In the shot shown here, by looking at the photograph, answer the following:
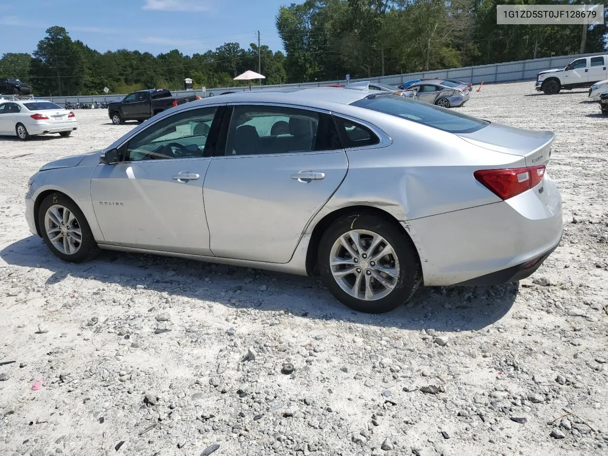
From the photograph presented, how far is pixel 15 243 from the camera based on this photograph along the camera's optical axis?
5980mm

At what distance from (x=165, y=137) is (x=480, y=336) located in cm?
313

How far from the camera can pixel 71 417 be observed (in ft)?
9.17

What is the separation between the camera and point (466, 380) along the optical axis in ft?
9.55

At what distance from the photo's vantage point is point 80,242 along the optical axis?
5.00m

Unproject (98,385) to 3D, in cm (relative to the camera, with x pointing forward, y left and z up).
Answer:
(306, 127, -98)

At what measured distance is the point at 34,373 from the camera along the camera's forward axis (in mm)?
3229

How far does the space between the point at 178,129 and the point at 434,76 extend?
46490 millimetres

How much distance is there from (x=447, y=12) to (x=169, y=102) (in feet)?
159

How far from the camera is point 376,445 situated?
2447mm

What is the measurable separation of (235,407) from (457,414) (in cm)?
121

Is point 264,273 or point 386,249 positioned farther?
point 264,273

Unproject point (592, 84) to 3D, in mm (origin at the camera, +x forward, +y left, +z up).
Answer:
(25781, -14991, 7477)

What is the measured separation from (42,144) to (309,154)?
16658mm

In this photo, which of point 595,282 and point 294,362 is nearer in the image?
point 294,362

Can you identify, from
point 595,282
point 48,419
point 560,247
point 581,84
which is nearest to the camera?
point 48,419

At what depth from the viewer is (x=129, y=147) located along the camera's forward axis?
181 inches

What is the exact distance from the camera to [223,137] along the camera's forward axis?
4.16 metres

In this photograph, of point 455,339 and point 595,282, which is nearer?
point 455,339

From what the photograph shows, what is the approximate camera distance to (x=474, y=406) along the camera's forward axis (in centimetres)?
268

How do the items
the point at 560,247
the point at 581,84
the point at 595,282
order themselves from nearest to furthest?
the point at 595,282 < the point at 560,247 < the point at 581,84

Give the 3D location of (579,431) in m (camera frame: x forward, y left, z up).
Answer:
(2.44, -1.36, -1.00)

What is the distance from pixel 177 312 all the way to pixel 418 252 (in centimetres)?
195
